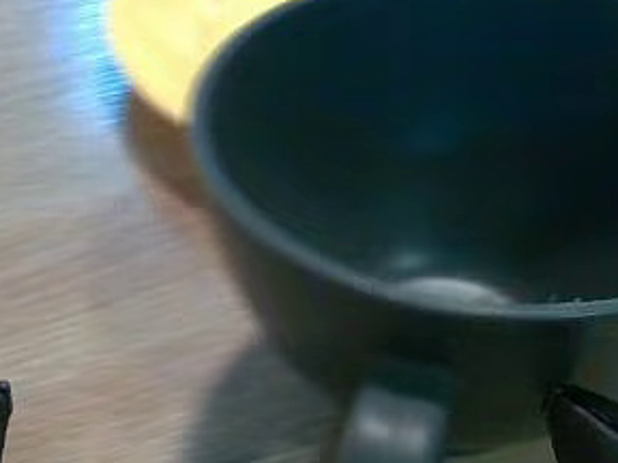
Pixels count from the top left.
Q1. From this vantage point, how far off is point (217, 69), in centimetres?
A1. 15.5

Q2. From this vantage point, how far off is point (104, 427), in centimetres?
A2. 18.5

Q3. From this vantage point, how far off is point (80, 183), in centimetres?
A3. 24.8

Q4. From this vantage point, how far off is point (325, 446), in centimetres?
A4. 18.4

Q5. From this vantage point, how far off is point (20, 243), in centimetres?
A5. 22.9

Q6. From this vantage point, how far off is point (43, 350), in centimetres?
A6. 20.1

